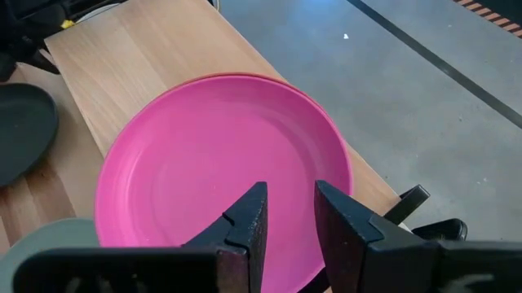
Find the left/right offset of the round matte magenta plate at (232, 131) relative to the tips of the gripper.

I'd say 4.1 cm left.

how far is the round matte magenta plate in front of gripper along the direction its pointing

Something like 13.8 cm.

